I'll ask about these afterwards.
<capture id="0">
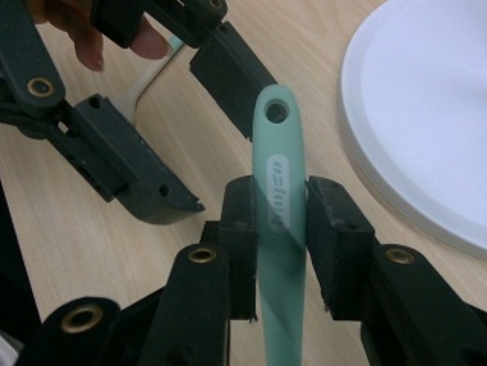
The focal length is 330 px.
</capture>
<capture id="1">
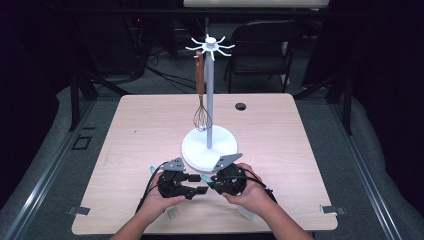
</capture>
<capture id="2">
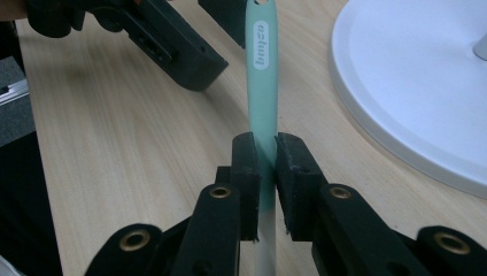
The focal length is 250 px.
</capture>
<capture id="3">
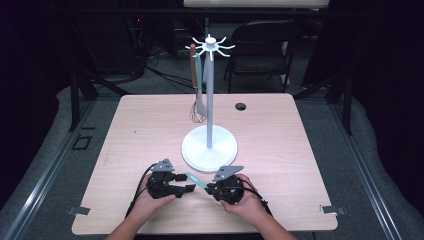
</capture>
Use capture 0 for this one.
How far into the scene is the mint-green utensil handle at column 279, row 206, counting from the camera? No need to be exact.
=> Depth: 9 centimetres.
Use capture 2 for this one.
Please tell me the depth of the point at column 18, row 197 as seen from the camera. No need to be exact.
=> It's roughly 23 centimetres from the lens.
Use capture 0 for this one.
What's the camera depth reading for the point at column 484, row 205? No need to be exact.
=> Roughly 17 centimetres from the viewpoint.
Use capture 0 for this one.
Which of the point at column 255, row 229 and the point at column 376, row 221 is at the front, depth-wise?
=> The point at column 255, row 229, I think.
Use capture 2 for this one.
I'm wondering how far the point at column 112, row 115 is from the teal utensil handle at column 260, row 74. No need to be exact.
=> Close to 13 centimetres.
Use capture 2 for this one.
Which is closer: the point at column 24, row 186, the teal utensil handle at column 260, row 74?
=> The closer one is the teal utensil handle at column 260, row 74.
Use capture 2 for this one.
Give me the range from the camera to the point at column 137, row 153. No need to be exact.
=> Looks like 17 centimetres.
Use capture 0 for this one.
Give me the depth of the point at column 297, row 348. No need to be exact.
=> That's 10 centimetres.
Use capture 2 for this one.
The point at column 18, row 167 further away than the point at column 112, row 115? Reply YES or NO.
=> YES
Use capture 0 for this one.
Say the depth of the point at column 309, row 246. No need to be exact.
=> Around 9 centimetres.
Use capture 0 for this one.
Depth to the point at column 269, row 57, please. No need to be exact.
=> Roughly 23 centimetres.
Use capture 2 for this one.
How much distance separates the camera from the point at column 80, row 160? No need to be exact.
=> Maybe 17 centimetres.
